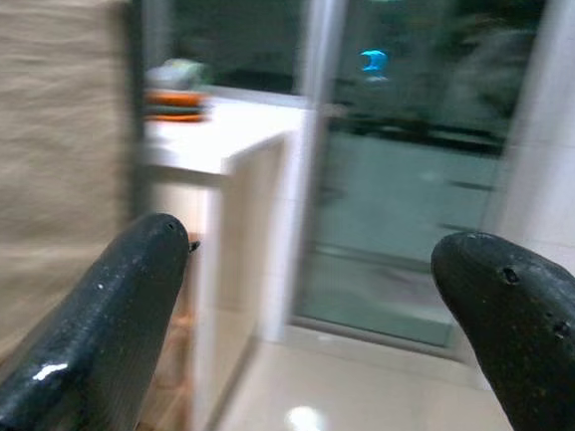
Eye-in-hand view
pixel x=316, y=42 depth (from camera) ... 117.9 cm.
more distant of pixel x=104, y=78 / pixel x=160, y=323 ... Pixel x=104, y=78.
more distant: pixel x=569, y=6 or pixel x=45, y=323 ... Pixel x=569, y=6.
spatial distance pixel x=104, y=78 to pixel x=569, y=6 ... 111.3 cm.
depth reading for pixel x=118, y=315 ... 6.4 cm.
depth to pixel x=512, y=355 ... 7.2 cm.
